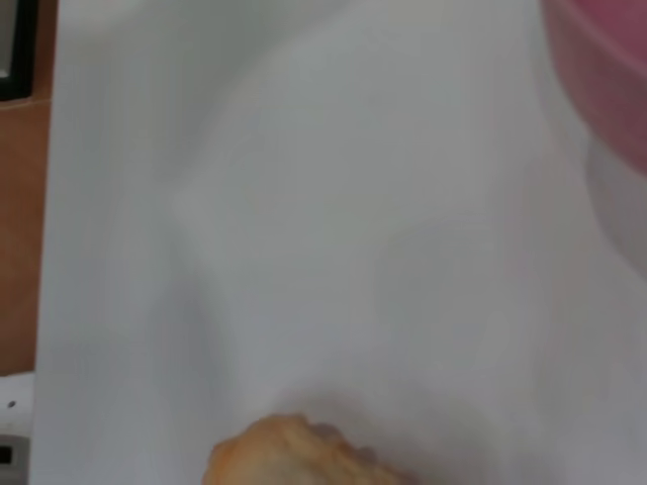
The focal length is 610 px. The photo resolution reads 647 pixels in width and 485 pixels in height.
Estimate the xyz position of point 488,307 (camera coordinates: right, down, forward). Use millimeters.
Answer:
(63, 26, 246)

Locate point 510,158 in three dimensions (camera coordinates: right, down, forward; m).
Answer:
(0.078, -0.037, 0.268)

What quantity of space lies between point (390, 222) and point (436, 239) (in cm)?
2.1

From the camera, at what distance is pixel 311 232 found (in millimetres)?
267

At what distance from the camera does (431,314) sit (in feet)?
0.81

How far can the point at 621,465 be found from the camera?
8.66 inches

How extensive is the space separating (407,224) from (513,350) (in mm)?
66

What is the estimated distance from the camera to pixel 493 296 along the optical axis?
0.25m

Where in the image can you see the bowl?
(607, 82)

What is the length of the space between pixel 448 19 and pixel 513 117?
2.52 inches

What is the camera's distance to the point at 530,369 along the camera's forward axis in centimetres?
23.5

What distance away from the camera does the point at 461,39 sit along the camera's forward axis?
29.5cm

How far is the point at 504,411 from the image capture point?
23.1cm

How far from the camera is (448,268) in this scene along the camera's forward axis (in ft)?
0.83

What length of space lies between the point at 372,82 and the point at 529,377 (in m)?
0.15
